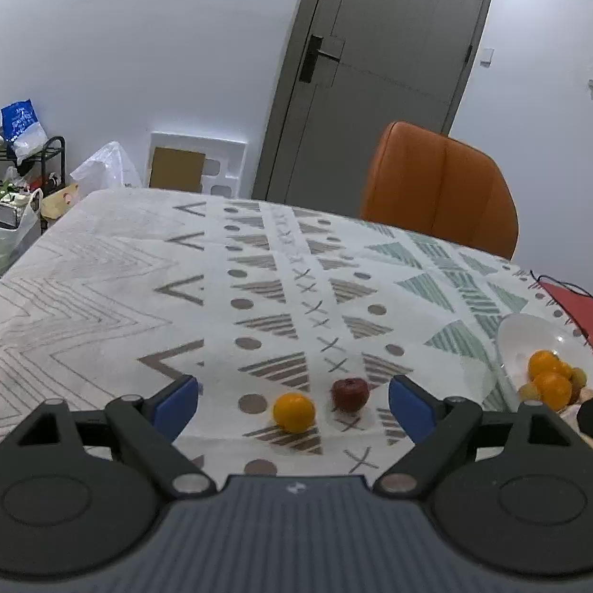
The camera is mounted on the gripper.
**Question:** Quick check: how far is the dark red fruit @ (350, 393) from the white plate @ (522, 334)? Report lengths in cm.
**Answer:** 22.6 centimetres

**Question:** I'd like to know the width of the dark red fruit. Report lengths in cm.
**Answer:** 2.5 centimetres

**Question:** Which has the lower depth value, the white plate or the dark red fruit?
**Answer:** the dark red fruit

